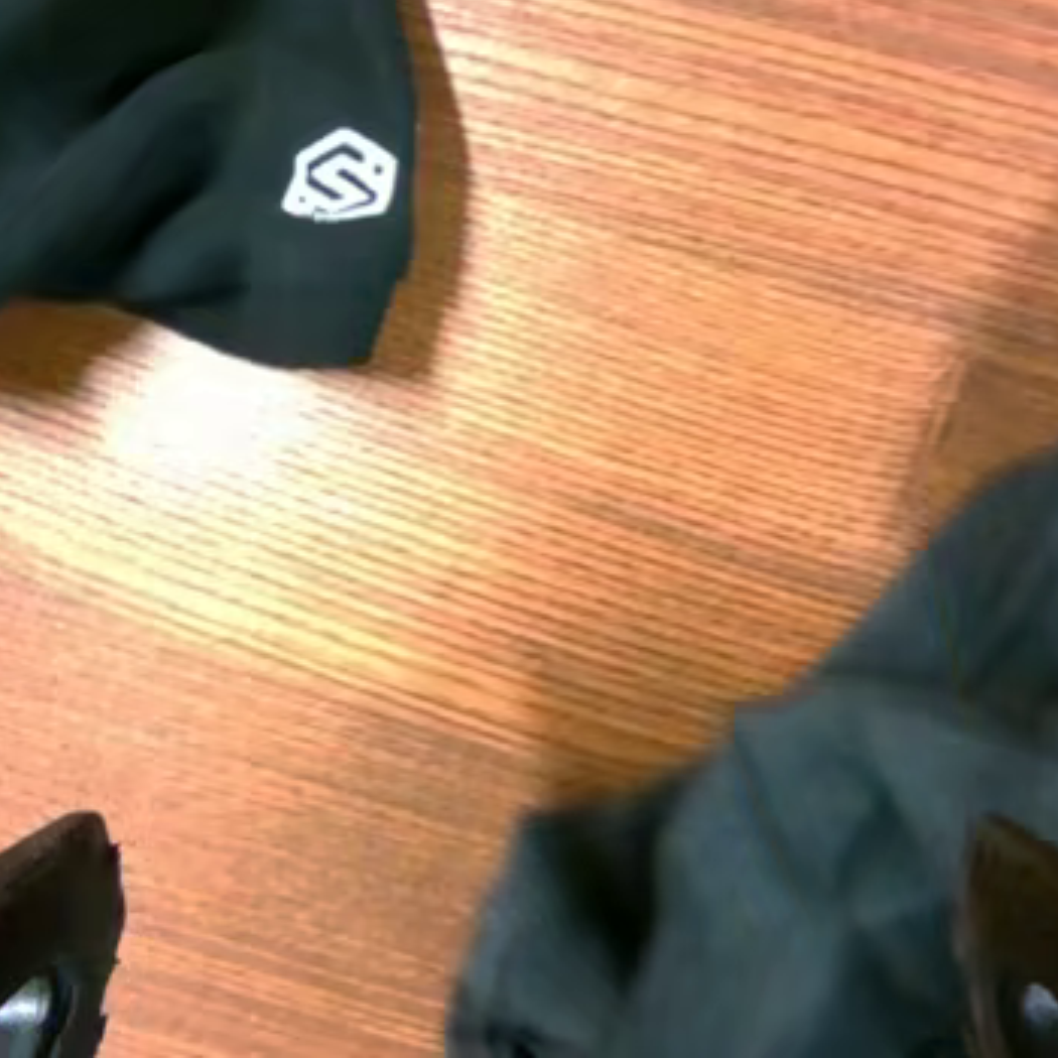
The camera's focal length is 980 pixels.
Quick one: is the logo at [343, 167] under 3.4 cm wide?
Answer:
Yes.
